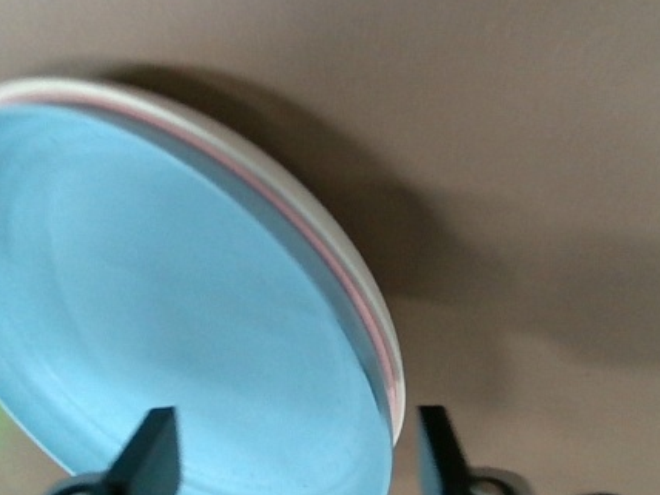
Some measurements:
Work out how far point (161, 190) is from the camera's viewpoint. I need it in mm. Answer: approx. 193 mm
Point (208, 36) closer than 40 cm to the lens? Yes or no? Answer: yes
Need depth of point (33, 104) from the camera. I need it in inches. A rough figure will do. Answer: approx. 7 in
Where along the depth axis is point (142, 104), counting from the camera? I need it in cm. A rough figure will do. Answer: approx. 16 cm
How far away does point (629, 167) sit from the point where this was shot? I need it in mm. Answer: approx. 154 mm
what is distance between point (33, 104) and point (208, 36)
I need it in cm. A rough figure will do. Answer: approx. 5 cm
